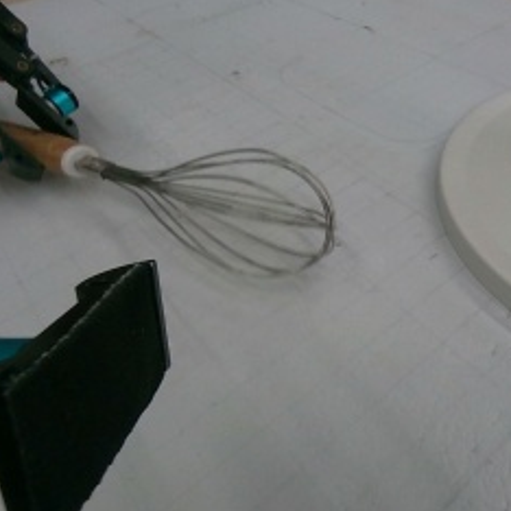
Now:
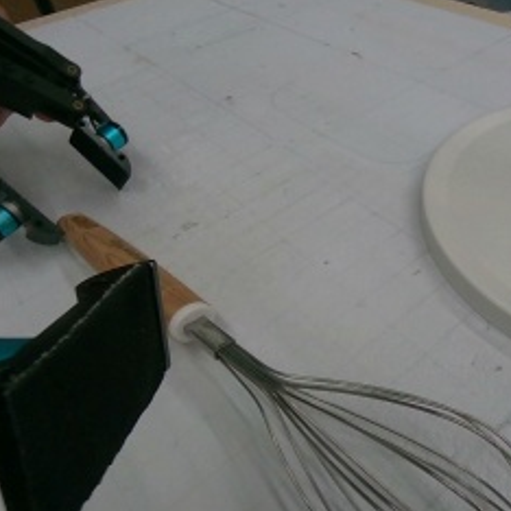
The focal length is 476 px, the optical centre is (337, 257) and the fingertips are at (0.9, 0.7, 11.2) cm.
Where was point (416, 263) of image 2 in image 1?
[432, 246]
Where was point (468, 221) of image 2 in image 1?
[488, 203]
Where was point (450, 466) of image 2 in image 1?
[471, 461]
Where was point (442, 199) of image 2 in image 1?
[460, 180]
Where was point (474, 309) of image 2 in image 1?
[495, 295]
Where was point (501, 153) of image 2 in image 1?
out of view
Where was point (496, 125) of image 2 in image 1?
out of view
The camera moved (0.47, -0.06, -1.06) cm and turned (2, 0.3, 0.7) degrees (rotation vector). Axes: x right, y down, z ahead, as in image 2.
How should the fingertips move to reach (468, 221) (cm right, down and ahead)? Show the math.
In image 1: (488, 203)
Lens distortion: small
Without the rotation = (488, 203) rotated by (-2, -0.3, -0.7) degrees = (484, 218)
Shift in x = 484 - 468 = 16 px
Pixels from centre = 484 - 337 = 147 px
Depth = (focal length × move right - pixels from centre × move ahead) / shift = (476 × 0.47 - 147 × (-1.06)) / 16 = (223.72 - (-155.82)) / 16 = 379.54 / 16 = 23.7 cm
Right of the camera = (x - centre x) × depth / focal length = (468 - 337) × 23.7 / 476 = 6.5 cm
Down from the camera = (y - centre y) × depth / focal length = (221 - 257) × 23.7 / 476 = -1.8 cm
Offset = (right, down, depth) - fingertips = (6.5, -1.8, 23.7) - (0.9, 0.7, 11.2) = (5.6, -2.5, 12.5) cm
Would closing now pinch that exact spot? no
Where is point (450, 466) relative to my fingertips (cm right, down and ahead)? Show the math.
In image 1: (471, 461)
Lens distortion: small
Without the rotation = (471, 461) rotated by (-2, -0.3, -0.7) degrees = (473, 479)
Shift in x = 473 - 450 = 23 px
Pixels from centre = 473 - 337 = 136 px
Depth = (focal length × move right - pixels from centre × move ahead) / shift = (476 × 0.47 - 136 × (-1.06)) / 23 = (223.72 - (-144.16)) / 23 = 367.88 / 23 = 16.0 cm
Right of the camera = (x - centre x) × depth / focal length = (450 - 337) × 16.0 / 476 = 3.8 cm
Down from the camera = (y - centre y) × depth / focal length = (466 - 257) × 16.0 / 476 = 7.0 cm
Offset = (right, down, depth) - fingertips = (3.8, 7.0, 16.0) - (0.9, 0.7, 11.2) = (2.9, 6.3, 4.8) cm
Would closing now pinch that exact spot? no
